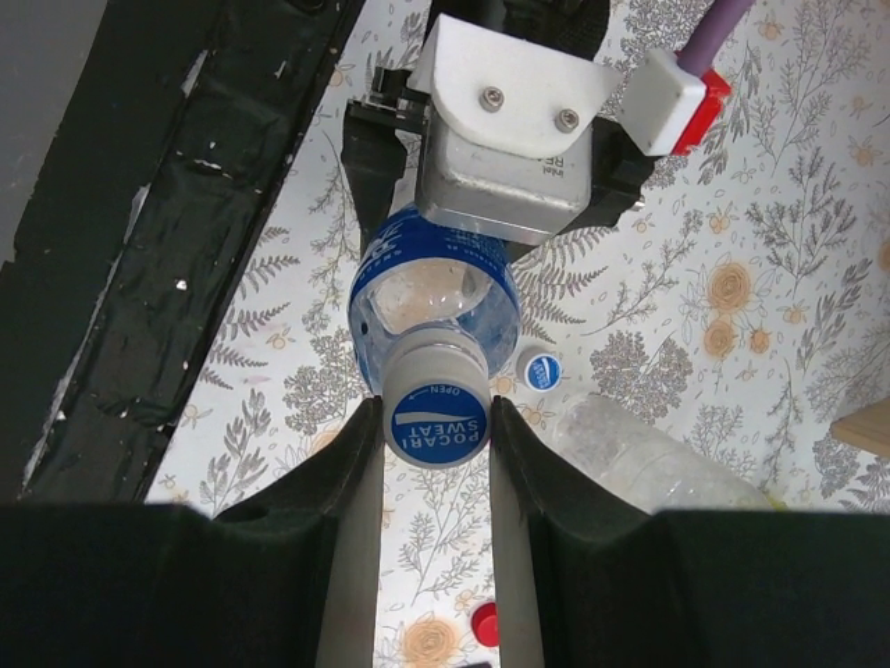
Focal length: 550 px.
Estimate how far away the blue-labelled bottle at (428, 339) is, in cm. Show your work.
True span ≈ 5.6 cm
Opposite edges: (349, 316), (505, 362)
Span in pixels = sqrt((505 - 349)^2 + (362 - 316)^2) = 163 px
Depth = focal length * true span / span in pixels = 550 * 5.6 / 163 = 18.9 cm
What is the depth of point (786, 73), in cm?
41.2
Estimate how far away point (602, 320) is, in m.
0.412
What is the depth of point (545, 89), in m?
0.135
